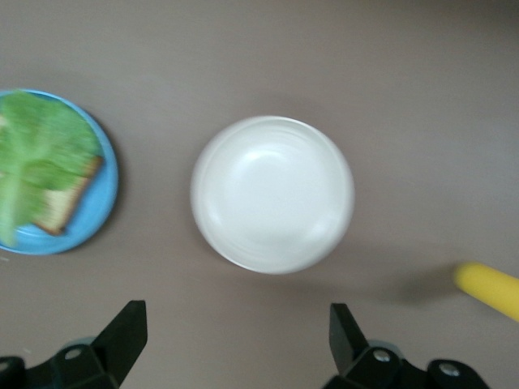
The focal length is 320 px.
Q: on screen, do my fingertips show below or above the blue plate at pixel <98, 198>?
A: Below.
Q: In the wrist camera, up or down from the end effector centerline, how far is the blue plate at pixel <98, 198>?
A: 2.9 centimetres up.
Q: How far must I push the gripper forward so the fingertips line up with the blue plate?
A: About 23.6 centimetres.
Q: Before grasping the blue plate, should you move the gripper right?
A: Nope.
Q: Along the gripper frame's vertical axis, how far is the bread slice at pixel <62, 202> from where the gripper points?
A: 2.7 centimetres up.
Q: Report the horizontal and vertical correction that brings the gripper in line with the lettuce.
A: 23.0 centimetres left and 9.6 centimetres up.
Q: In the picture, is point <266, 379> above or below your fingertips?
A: Below.
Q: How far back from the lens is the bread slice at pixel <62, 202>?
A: About 37.7 centimetres.
